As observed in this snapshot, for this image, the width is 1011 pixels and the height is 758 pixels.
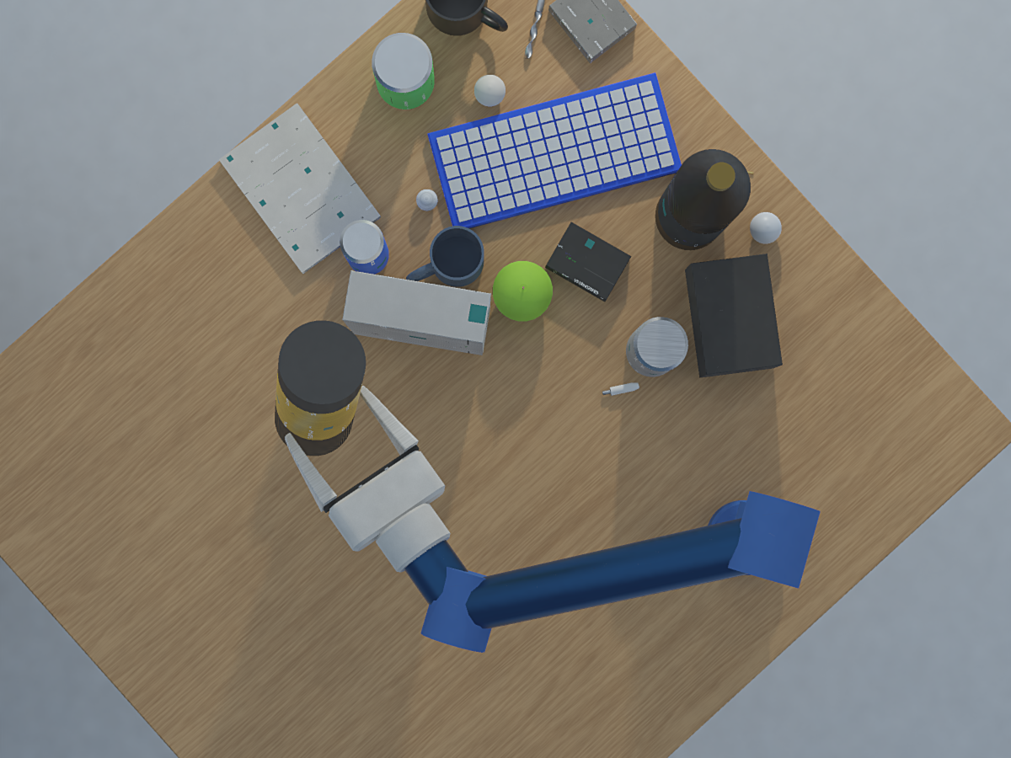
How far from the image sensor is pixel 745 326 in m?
2.264

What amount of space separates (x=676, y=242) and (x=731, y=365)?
174mm

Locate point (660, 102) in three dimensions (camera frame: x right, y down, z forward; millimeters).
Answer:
(197, -352, 2336)

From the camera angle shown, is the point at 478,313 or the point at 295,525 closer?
the point at 478,313

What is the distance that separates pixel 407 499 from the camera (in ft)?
6.448

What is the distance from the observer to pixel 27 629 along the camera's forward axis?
10.549 feet

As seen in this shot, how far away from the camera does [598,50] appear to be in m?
2.326

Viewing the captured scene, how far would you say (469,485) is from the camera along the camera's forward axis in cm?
232.0

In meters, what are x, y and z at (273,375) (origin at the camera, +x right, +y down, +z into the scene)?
(-0.294, -0.005, 2.324)

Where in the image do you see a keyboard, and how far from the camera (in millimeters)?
[555,152], 2331 millimeters

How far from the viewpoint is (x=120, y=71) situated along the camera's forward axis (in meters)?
3.272

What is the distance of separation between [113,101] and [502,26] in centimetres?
119.6

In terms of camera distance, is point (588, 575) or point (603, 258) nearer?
point (588, 575)

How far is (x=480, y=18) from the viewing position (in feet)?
7.610

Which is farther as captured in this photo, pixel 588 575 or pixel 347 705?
pixel 347 705

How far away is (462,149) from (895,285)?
1.212 m

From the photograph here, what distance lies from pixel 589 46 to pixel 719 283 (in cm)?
34.6

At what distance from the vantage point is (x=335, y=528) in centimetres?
231.4
